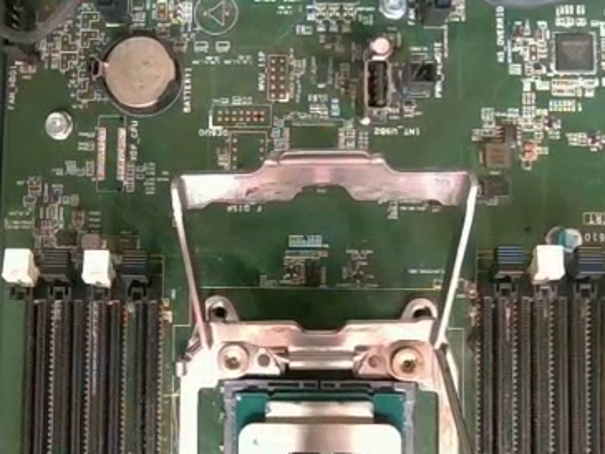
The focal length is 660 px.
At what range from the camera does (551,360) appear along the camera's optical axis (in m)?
0.178

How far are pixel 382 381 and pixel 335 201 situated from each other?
5.0cm

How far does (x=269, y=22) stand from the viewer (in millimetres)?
187

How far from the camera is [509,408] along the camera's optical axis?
7.02 inches

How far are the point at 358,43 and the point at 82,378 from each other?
12.0 centimetres

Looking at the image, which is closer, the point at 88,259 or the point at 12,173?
the point at 88,259

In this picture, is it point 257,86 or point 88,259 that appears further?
point 257,86

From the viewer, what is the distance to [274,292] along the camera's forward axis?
182 millimetres

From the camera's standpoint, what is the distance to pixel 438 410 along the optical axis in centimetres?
17.8

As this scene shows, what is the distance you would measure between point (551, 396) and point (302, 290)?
0.239 ft

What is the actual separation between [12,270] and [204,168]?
5.7cm

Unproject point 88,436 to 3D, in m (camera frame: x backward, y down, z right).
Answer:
(-0.178, 0.057, -0.059)

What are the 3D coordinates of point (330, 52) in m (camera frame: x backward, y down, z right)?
(-0.187, -0.050, 0.008)

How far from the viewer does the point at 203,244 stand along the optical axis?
182 mm

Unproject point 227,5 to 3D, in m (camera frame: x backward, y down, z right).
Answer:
(-0.187, -0.063, -0.021)

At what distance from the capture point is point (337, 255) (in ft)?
0.600

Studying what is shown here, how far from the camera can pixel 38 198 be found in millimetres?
183

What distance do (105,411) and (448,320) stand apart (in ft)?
0.317

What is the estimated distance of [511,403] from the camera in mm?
178

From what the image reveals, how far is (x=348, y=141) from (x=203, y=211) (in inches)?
1.77
